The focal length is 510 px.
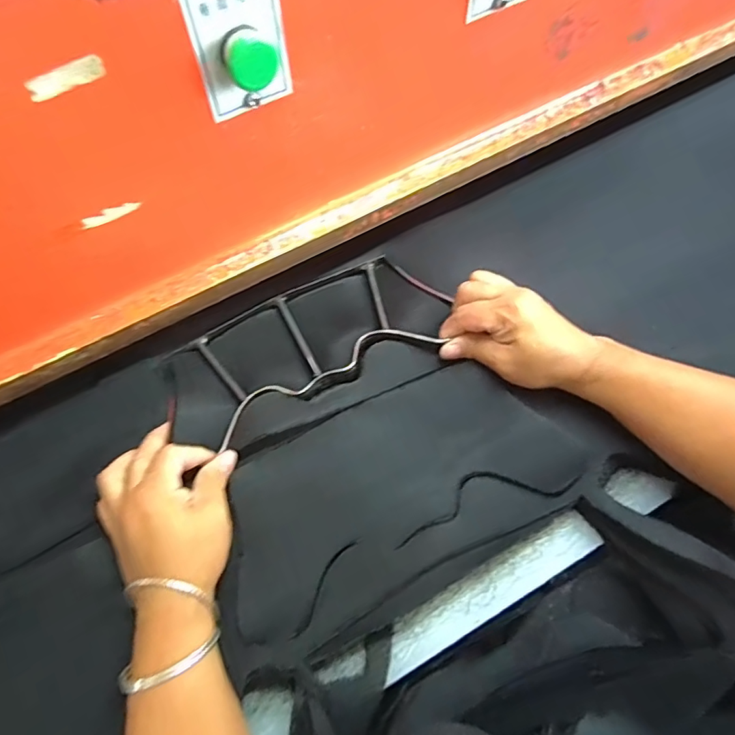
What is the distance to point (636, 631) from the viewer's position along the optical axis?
0.401 meters

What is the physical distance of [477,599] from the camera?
0.395 m

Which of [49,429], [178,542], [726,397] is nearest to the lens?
[178,542]

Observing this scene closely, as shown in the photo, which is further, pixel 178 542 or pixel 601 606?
pixel 601 606

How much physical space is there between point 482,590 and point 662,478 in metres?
0.172

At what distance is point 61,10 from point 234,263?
0.216 meters

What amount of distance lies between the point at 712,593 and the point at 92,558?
0.437 metres

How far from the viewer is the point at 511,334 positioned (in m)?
0.406

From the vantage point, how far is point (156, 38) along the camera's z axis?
0.276 m

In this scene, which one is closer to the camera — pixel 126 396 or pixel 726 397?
pixel 726 397

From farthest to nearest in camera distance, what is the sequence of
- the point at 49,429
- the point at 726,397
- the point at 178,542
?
1. the point at 49,429
2. the point at 726,397
3. the point at 178,542

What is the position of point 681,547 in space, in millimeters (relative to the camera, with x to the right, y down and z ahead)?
(211, 120, 371)

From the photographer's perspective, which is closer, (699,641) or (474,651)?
(699,641)

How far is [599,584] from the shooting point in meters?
0.427

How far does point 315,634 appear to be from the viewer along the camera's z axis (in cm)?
36.1

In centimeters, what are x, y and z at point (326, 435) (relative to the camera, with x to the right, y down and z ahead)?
(-3.5, 5.5, 42.0)

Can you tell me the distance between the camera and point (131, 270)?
1.363 ft

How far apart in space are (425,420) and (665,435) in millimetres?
174

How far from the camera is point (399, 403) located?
0.432 m

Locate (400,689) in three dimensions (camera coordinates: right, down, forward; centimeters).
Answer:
(2.1, 22.5, 37.4)

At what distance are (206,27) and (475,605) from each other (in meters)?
0.431

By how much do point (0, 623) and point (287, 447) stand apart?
238mm

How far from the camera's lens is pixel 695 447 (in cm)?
38.4
